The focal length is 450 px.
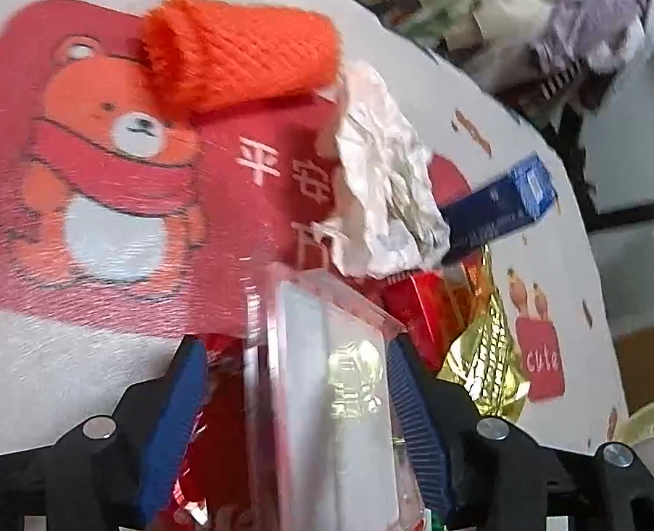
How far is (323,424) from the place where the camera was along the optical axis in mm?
121

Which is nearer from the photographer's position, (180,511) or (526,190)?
(180,511)

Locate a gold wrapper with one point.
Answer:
(487, 356)

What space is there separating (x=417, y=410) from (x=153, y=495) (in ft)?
0.193

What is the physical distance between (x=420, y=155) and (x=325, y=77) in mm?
82

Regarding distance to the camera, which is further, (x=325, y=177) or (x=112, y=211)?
(x=325, y=177)

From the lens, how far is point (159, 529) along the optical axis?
5.73 inches

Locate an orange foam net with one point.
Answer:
[241, 59]

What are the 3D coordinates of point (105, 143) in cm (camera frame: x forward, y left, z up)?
(18.4, 10.3, 5.6)

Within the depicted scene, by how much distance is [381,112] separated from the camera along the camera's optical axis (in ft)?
0.817

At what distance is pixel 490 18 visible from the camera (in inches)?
24.40

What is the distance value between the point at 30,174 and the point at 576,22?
84.5 cm

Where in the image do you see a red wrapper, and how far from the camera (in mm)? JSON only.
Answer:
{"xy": [212, 508], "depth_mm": 123}

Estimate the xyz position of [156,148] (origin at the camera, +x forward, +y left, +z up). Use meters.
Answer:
(0.201, 0.083, 0.056)

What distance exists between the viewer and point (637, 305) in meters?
1.192

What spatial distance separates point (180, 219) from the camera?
199 millimetres

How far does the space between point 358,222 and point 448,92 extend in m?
0.309

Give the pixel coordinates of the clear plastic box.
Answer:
(335, 435)

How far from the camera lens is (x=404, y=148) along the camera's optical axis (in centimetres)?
27.4

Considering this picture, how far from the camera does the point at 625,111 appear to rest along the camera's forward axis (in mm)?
1173
